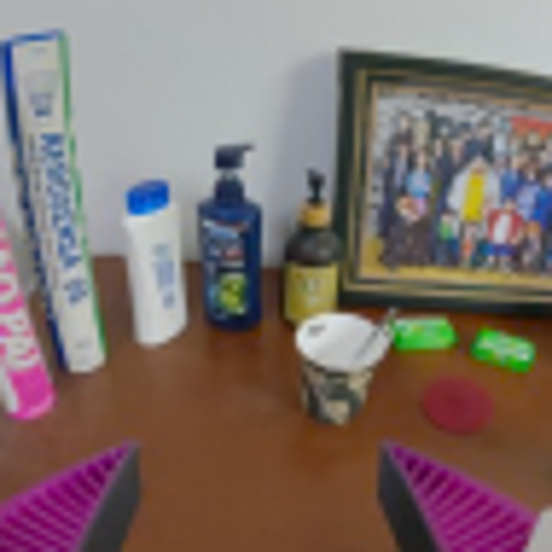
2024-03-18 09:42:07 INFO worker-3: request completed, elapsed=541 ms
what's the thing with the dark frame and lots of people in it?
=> a framed group photo
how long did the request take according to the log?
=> 541 ms
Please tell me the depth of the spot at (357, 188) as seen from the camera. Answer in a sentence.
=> The camera sees the spot at (357, 188) at a depth of 66.7 centimeters.
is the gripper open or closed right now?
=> it's open
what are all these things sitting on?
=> they're on a brown table up against a pale wall.
